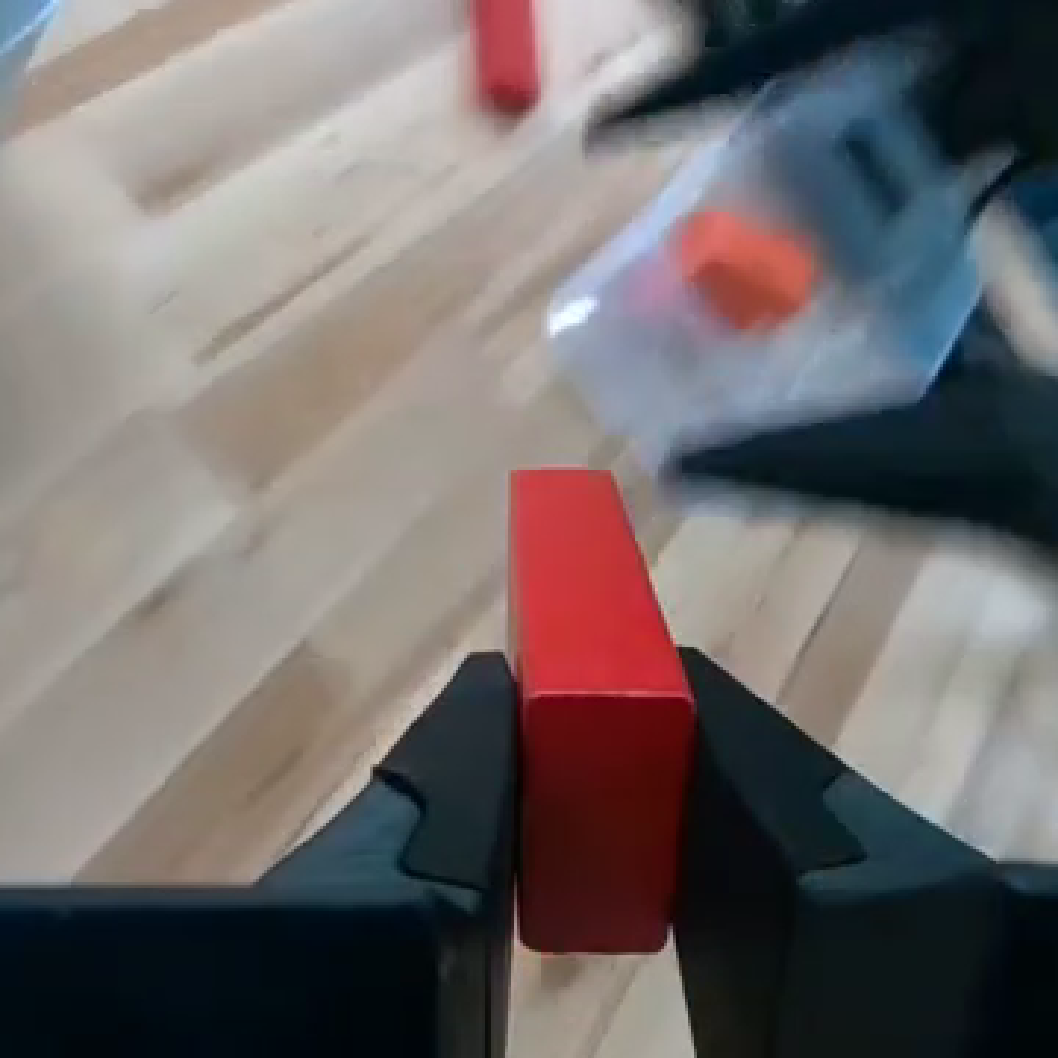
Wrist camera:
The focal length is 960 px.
1. Looking at the picture, what's the actual width of the orange block near (745, 263)? Measure in centimeters. No need to be exact.
4 cm
2. Estimate the camera's range to the orange block near (745, 263). Measure in centimeters. No need to be exact.
41 cm
3. So how far is the red block near (606, 709) from the orange block near (745, 263)? Measure in centimeters. No need to be exact.
37 cm
4. What length does the orange block near (745, 263) have? Measure in centimeters. No need to be exact.
6 cm
5. Depth reading at the red block near (606, 709)? Measure in centimeters. No need to be exact.
8 cm
